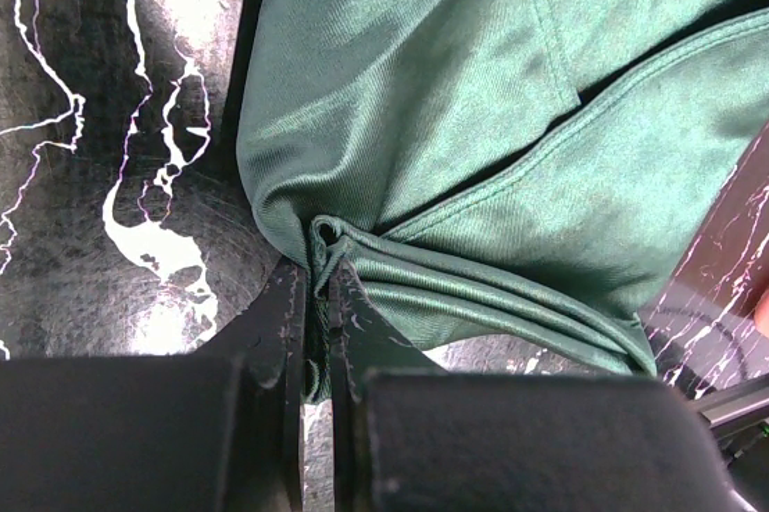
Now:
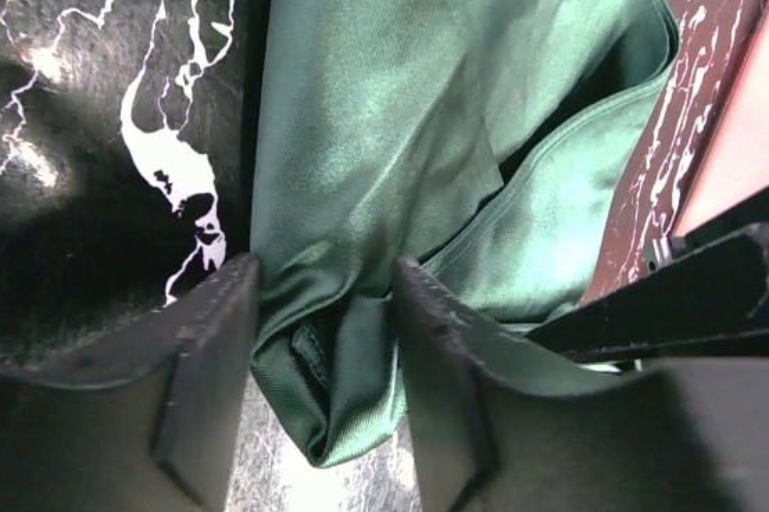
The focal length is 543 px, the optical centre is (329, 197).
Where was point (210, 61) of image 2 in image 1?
[188, 161]
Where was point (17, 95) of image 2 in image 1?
[6, 215]
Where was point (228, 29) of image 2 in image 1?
[205, 130]
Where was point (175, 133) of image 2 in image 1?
[158, 224]
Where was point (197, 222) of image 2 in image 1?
[187, 289]
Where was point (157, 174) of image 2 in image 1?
[143, 256]
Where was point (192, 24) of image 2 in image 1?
[165, 132]
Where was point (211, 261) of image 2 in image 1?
[204, 316]
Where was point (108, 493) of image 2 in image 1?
on the gripper
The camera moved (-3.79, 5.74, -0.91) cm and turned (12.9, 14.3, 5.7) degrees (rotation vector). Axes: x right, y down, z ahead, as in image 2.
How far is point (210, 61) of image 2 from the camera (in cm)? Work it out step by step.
In image 1: (188, 161)
Lens distortion: small
With the camera's turn undone = (188, 161) rotated by (-12.9, -14.3, -5.7) degrees = (29, 311)
Disparity in y = 311 - 61 = 250 px
Pixels from centre = 311 - 197 = 114 px
Depth = (focal length * move down - pixels from centre * move ahead) / disparity = (543 * 5.74 - 114 * (-0.91)) / 250 = (3116.82 - (-103.74)) / 250 = 3220.56 / 250 = 12.9 cm
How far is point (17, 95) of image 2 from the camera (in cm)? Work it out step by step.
In image 1: (6, 215)
Lens distortion: small
With the camera's turn undone = (6, 215) rotated by (-12.9, -14.3, -5.7) degrees = (-226, 409)
Disparity in y = 409 - 95 = 314 px
Pixels from centre = 409 - 197 = 212 px
Depth = (focal length * move down - pixels from centre * move ahead) / disparity = (543 * 5.74 - 212 * (-0.91)) / 314 = (3116.82 - (-192.92)) / 314 = 3309.74 / 314 = 10.5 cm
